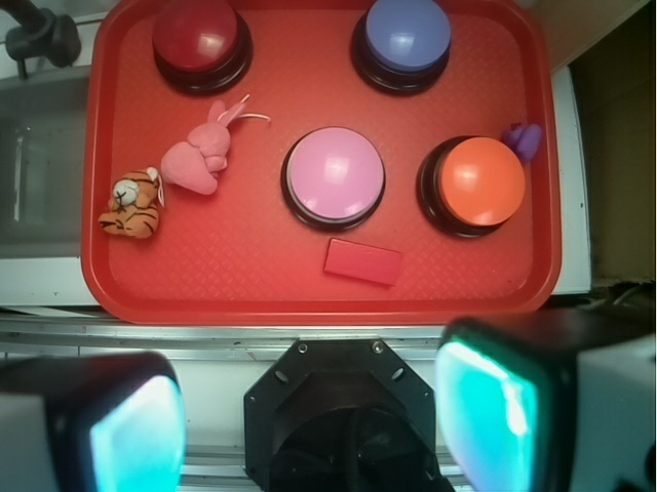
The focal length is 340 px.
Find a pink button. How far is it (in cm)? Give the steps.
Pixel: (334, 174)
Endpoints: (285, 175), (384, 175)
Apparent size = 384 − 285 = 99 px
True size ≈ 7.7 cm
Distance from the camera = focal length × true size ÷ apparent size = 340 × 7.7 ÷ 99 = 26.4 cm
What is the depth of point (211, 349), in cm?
28.0
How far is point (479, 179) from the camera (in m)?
0.257
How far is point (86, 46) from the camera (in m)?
0.292
